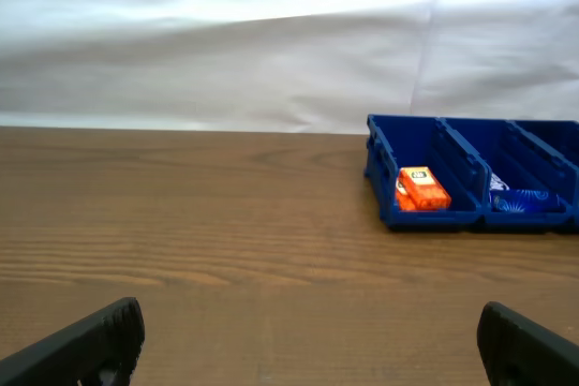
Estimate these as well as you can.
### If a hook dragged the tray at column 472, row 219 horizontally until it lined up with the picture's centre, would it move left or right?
left

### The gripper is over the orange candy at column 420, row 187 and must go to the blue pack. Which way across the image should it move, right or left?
right

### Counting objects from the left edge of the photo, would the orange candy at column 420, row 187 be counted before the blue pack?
yes

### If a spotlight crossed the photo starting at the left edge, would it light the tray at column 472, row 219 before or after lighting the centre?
after

